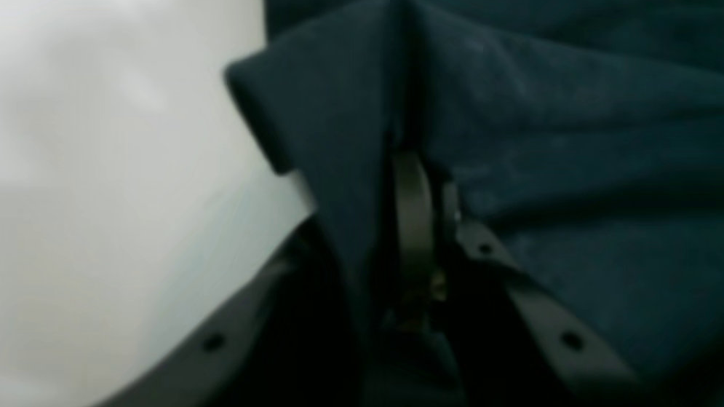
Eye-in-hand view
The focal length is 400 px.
**Question:** How far is point (x=531, y=65) from me, looking through this camera (inches)? Tell me briefly.
**Answer:** 5.2in or so.

**Question:** depth from camera for point (x=607, y=207)
(Unit: inches) Tell me briefly.
**Answer:** 5.4in, roughly.

**Question:** depth from camera for point (x=575, y=198)
(Unit: inches) Tell me briefly.
**Answer:** It's 5.4in away.

**Question:** Check whether the distance from the camera to point (x=519, y=87) is below 9.7in. Return a boolean.
**Answer:** true

